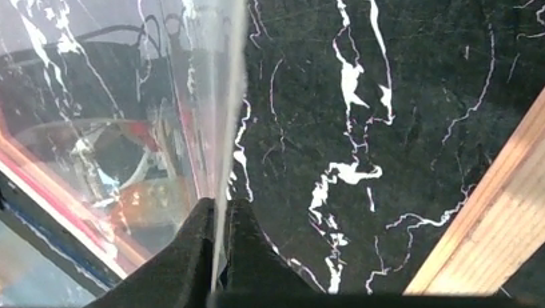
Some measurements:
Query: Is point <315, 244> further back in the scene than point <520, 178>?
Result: yes
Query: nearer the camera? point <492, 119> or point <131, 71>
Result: point <492, 119>
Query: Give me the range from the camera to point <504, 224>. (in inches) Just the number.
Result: 6.0
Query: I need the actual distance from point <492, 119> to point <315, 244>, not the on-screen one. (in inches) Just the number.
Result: 4.4
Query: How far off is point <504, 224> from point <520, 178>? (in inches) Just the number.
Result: 0.7
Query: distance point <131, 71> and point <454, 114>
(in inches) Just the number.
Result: 6.1
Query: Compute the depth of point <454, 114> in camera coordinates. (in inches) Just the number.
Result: 6.4
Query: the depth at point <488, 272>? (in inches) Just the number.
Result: 6.5
